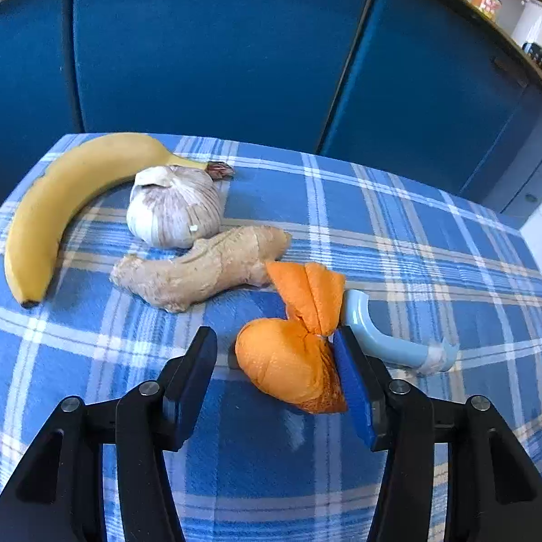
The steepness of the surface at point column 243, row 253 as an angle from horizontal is 27 deg.
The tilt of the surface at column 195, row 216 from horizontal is 48 deg.
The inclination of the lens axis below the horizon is 55 deg.
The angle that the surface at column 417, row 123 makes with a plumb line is 0 deg.
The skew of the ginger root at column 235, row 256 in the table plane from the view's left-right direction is 22 deg.
